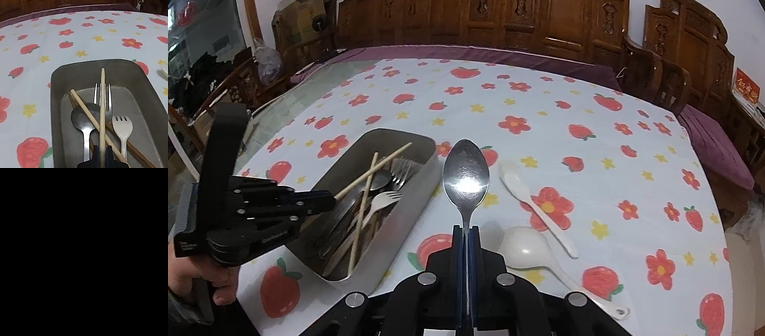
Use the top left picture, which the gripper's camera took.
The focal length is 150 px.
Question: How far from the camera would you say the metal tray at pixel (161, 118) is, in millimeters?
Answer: It's 152 mm away.

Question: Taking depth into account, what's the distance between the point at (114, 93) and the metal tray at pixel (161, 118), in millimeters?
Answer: approx 93 mm

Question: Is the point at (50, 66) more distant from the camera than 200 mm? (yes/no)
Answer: yes

